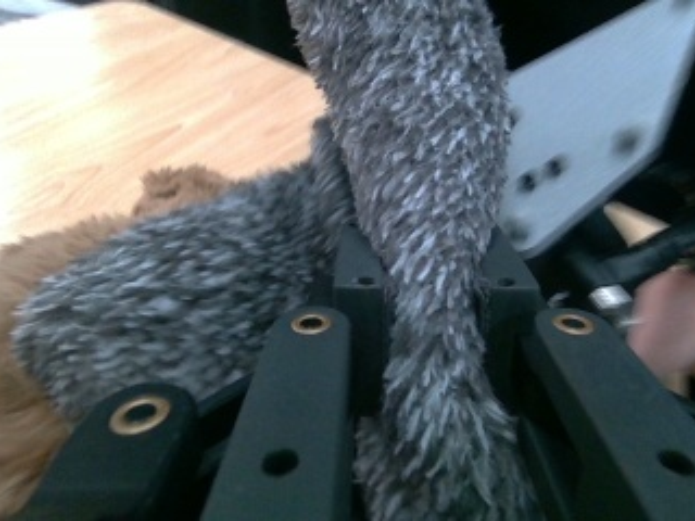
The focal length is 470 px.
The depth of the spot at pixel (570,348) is 68 millimeters.
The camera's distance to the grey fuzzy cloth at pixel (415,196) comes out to 90 millimeters.
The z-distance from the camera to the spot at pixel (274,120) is 395 millimeters.
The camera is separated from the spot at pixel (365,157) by 96 millimeters.
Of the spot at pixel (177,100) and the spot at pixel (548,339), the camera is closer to the spot at pixel (548,339).
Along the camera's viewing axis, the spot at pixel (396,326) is 84 millimeters out.
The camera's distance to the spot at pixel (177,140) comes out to 357 millimeters.
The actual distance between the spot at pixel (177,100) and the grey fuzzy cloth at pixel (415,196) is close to 361 millimeters.
